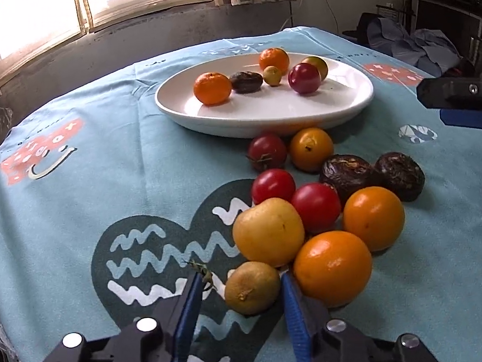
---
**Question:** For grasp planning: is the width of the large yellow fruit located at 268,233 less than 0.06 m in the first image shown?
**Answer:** Yes

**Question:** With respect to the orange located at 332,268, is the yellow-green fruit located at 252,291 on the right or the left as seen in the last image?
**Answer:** Left

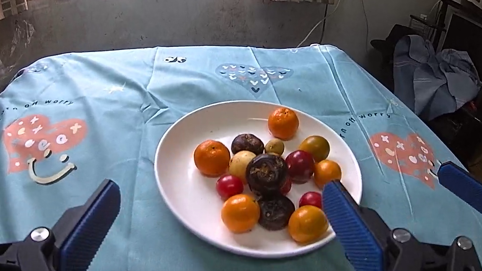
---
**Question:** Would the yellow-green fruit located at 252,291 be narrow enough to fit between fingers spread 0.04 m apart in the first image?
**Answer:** Yes

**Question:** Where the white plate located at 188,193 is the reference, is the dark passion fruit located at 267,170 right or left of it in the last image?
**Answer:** Right

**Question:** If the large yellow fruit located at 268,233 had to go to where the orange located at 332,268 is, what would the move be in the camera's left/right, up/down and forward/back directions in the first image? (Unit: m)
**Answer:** Right 0.028 m; down 0.015 m; back 0.015 m

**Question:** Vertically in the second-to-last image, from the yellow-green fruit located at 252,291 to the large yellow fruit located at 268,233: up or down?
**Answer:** Up

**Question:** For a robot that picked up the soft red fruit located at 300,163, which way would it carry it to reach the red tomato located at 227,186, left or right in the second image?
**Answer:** Left

